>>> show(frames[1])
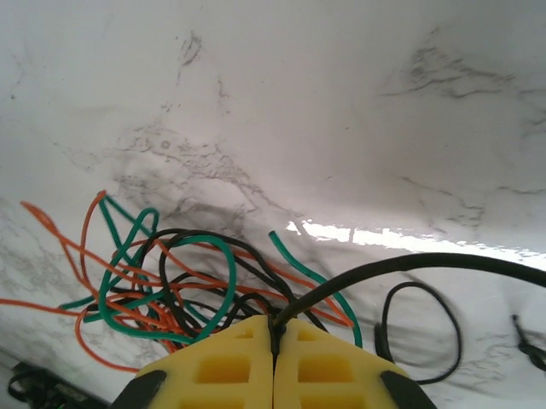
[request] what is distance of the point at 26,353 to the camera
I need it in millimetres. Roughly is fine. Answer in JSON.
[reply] {"answer_mm": 355}
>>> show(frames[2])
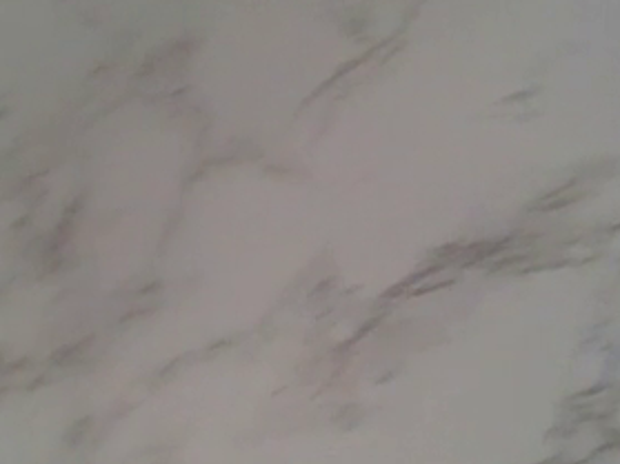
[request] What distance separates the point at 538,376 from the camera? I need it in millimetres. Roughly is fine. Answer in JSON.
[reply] {"answer_mm": 230}
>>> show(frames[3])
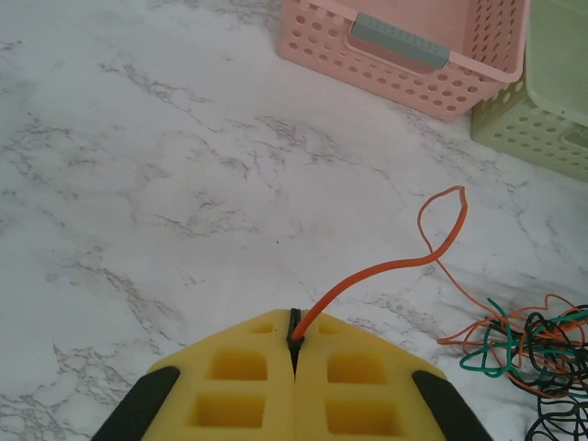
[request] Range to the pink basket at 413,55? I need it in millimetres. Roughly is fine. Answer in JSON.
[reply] {"answer_mm": 285}
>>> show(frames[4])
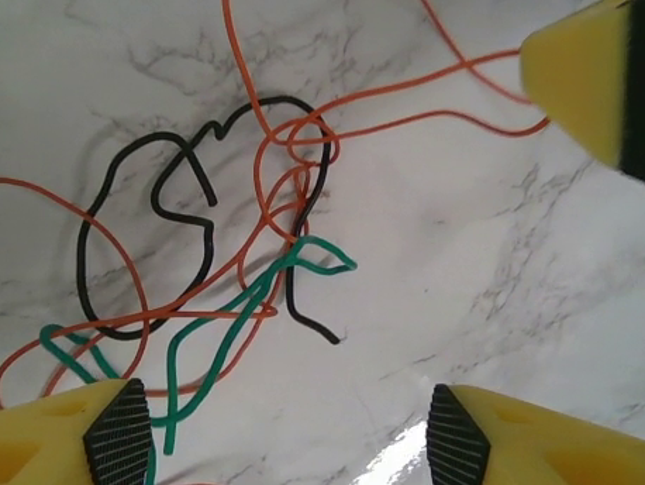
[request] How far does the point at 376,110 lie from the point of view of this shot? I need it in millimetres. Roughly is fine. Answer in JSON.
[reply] {"answer_mm": 221}
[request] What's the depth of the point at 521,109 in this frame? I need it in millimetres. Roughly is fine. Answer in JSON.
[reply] {"answer_mm": 245}
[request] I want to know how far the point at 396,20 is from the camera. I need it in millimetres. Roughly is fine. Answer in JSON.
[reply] {"answer_mm": 230}
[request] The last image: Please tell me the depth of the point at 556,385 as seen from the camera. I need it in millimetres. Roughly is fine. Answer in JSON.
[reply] {"answer_mm": 233}
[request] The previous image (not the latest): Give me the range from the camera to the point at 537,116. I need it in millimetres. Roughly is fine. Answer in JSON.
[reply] {"answer_mm": 307}
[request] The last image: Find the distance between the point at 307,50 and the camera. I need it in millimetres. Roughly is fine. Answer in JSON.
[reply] {"answer_mm": 215}
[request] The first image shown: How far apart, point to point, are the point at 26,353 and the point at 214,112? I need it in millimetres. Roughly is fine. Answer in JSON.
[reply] {"answer_mm": 378}
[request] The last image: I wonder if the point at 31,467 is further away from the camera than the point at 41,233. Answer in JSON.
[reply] {"answer": false}
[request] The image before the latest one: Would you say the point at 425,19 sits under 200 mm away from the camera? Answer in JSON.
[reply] {"answer": false}
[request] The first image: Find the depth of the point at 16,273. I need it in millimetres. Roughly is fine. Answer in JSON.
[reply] {"answer_mm": 287}
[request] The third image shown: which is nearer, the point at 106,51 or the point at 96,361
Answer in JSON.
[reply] {"answer": "point at 96,361"}
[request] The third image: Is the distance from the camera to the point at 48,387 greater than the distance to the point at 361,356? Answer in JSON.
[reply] {"answer": true}
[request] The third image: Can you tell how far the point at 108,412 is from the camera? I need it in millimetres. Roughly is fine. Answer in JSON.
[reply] {"answer_mm": 230}
